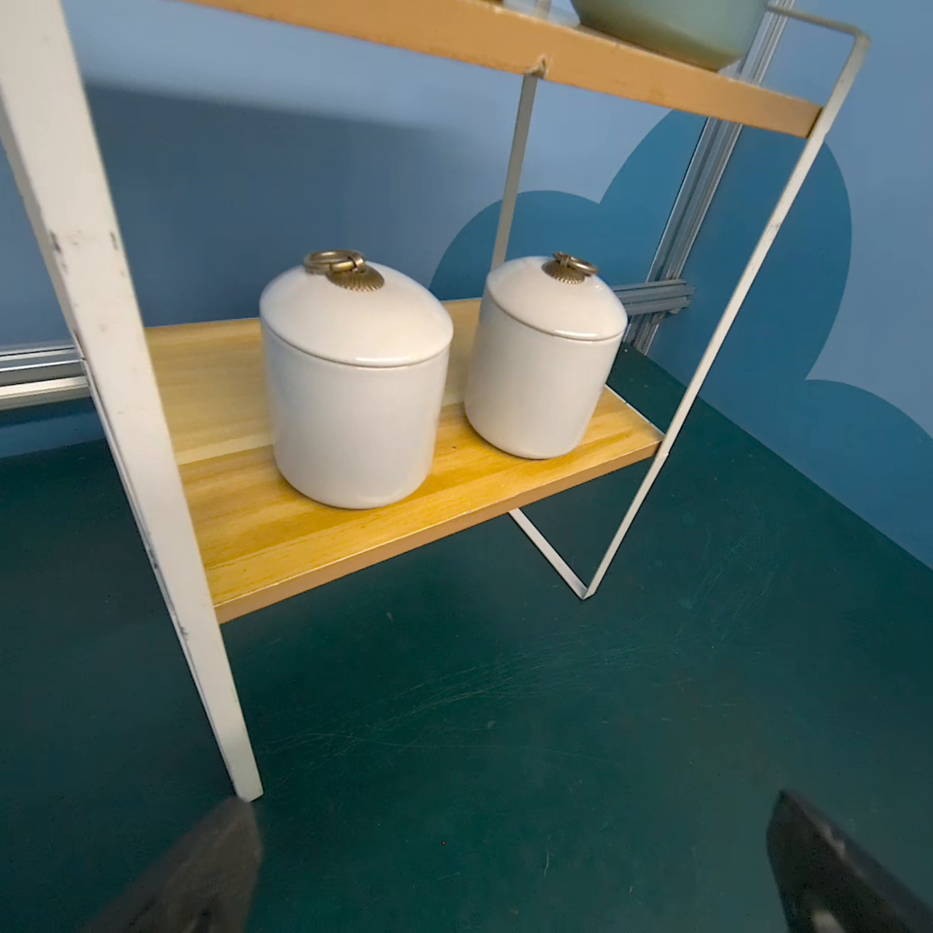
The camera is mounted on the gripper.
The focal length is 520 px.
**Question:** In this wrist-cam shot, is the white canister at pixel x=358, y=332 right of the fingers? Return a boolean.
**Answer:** false

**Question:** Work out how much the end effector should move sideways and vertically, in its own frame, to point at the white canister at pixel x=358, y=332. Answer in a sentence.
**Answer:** The gripper should go 5.5 centimeters to the left and 5.6 centimeters up.

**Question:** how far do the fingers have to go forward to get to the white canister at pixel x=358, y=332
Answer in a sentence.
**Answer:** In the gripper's forward direction, the gap from the tips to the white canister at pixel x=358, y=332 measures 13.1 centimeters.

